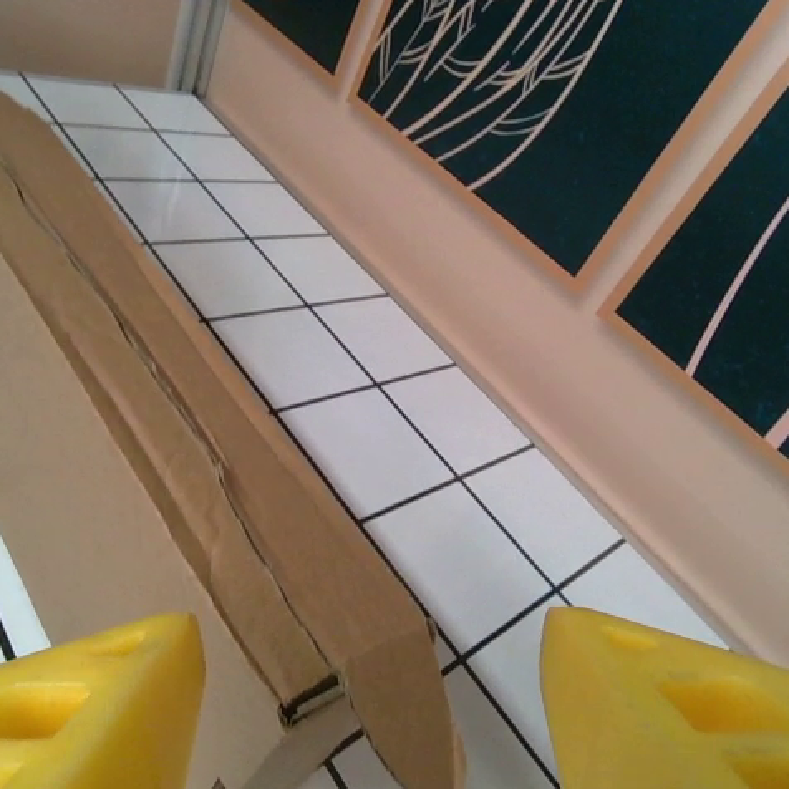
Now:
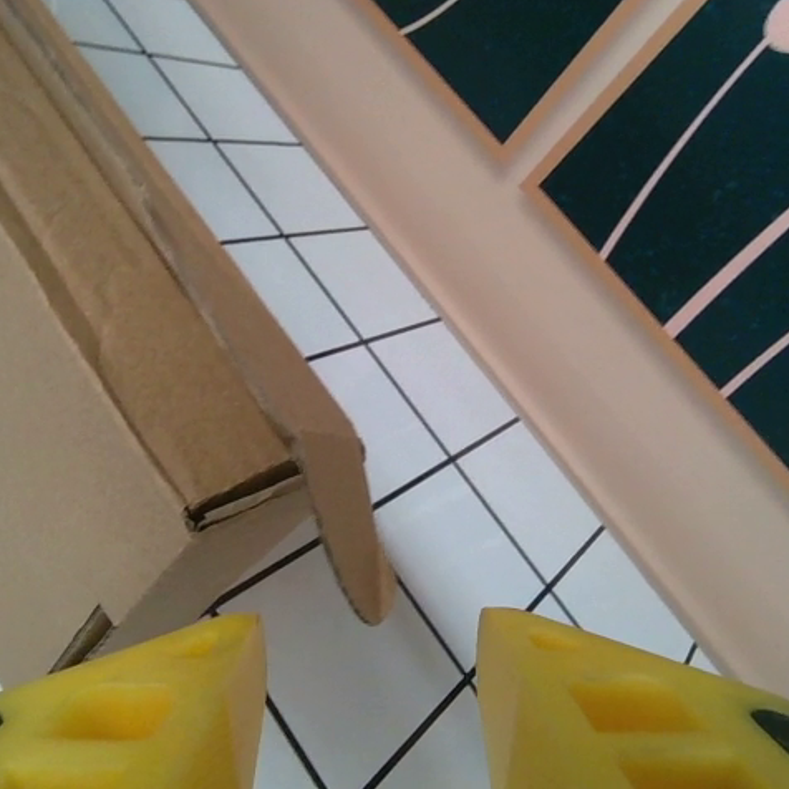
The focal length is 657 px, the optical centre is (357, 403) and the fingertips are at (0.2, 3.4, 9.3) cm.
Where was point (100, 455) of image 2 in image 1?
[213, 657]
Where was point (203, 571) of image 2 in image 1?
[296, 754]
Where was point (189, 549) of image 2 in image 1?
[284, 741]
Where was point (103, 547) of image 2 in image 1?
[219, 733]
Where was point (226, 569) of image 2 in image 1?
[314, 751]
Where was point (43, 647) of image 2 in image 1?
out of view
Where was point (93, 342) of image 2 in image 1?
[205, 562]
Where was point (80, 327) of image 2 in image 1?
[195, 551]
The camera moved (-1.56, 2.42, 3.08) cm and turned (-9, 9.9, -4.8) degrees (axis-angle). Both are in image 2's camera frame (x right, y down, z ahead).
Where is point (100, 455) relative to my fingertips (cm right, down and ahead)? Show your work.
Same point in image 1: (213, 657)
Lens distortion: small
Corrected for the turn = (213, 657) rotated by (9, -9.9, 4.8) degrees = (81, 537)
Disparity in y = 537 − 455 = 82 px
Pixels from centre = 537 − 403 = 134 px
Depth = (focal length × move down − pixels from centre × move ahead) / disparity = (657 × 2.42 − 134 × 3.08) / 82 = (1589.94 − 412.72) / 82 = 1177.22 / 82 = 14.4 cm
Right of the camera = (x − centre x) × depth / focal length = (100 − 357) × 14.4 / 657 = -5.6 cm
Down from the camera = (y − centre y) × depth / focal length = (455 − 403) × 14.4 / 657 = 1.1 cm
From the fingertips = (right, down, depth) − fingertips = (-5.6, 1.1, 14.4) − (0.2, 3.4, 9.3) = (-5.8, -2.3, 5.1) cm
Would the fingertips close on that exact spot? no
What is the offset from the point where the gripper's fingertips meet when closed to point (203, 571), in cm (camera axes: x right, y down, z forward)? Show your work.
Same point in image 1: (296, 754)
Lens distortion: small
Corrected for the turn = (296, 754) rotated by (9, -9.9, 4.8) degrees = (162, 629)
Disparity in y = 629 − 571 = 58 px
Pixels from centre = 629 − 403 = 226 px
Depth = (focal length × move down − pixels from centre × move ahead) / disparity = (657 × 2.42 − 226 × 3.08) / 58 = (1589.94 − 696.08) / 58 = 893.86 / 58 = 15.4 cm
Right of the camera = (x − centre x) × depth / focal length = (203 − 357) × 15.4 / 657 = -3.6 cm
Down from the camera = (y − centre y) × depth / focal length = (571 − 403) × 15.4 / 657 = 3.9 cm
From the fingertips = (right, down, depth) − fingertips = (-3.6, 3.9, 15.4) − (0.2, 3.4, 9.3) = (-3.8, 0.5, 6.1) cm
Would the fingertips close on that exact spot? no
